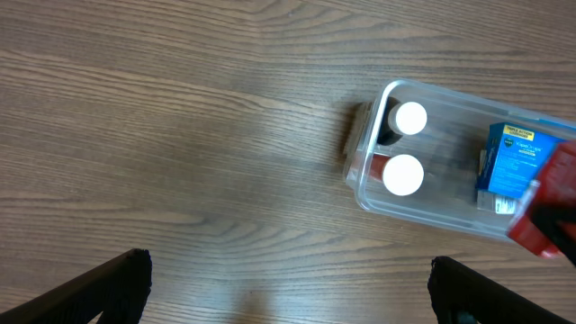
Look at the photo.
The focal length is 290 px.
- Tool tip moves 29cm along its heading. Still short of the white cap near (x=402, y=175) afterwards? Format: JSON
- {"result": false}
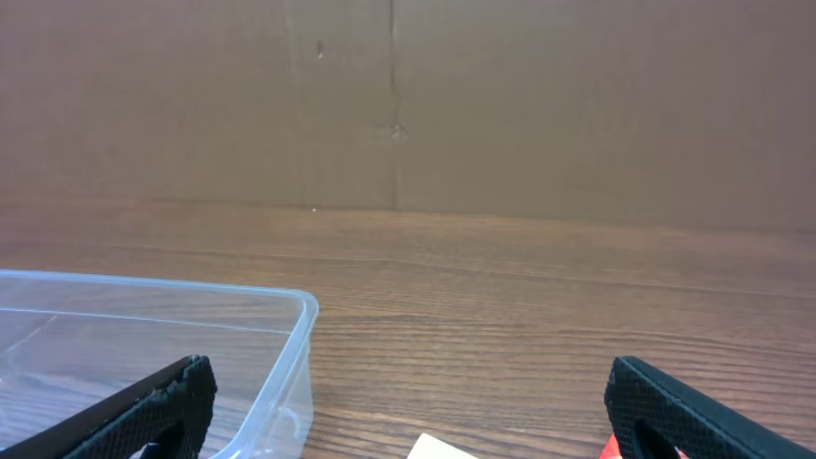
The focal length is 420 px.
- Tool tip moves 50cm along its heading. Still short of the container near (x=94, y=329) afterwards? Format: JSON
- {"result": false}
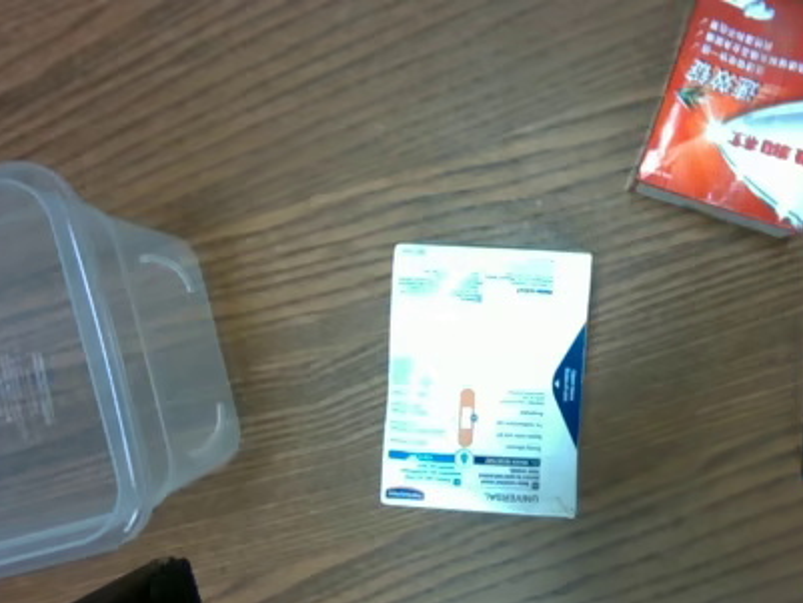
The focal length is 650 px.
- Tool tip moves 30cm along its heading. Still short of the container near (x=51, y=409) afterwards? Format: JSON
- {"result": false}
